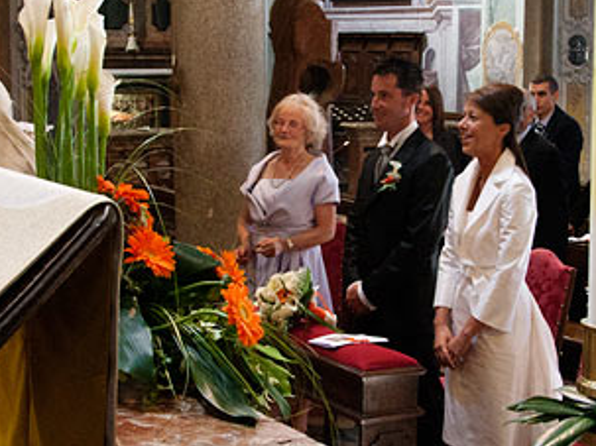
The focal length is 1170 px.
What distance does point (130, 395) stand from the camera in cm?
219

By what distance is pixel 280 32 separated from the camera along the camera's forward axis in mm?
9199

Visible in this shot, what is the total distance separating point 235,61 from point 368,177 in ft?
4.66

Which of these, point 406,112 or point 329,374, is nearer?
point 329,374

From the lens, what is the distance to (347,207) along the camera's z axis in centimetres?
797

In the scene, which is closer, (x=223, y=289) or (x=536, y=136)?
(x=223, y=289)

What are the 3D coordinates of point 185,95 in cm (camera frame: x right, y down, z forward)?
(-56, -64, 585)

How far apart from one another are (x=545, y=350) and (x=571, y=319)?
110 inches

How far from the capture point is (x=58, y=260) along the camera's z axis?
1207 millimetres

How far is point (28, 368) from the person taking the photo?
1546 millimetres

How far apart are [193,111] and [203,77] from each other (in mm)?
173

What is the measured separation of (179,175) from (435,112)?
144 cm

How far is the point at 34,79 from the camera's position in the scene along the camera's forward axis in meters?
2.31

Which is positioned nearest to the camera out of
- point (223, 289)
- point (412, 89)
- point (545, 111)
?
point (223, 289)

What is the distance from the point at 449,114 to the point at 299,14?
3.34 metres

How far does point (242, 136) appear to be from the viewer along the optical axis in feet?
19.2

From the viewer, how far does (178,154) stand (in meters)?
5.91

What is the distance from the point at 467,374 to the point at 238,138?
232 centimetres

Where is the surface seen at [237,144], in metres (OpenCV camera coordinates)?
(-0.30, -0.39, 5.85)

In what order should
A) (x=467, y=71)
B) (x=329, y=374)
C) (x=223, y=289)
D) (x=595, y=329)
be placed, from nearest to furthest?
1. (x=595, y=329)
2. (x=223, y=289)
3. (x=329, y=374)
4. (x=467, y=71)

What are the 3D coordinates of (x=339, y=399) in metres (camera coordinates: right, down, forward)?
(0.14, 0.58, 3.83)

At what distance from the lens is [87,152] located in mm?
2408

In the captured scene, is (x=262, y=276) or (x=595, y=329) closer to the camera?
(x=595, y=329)
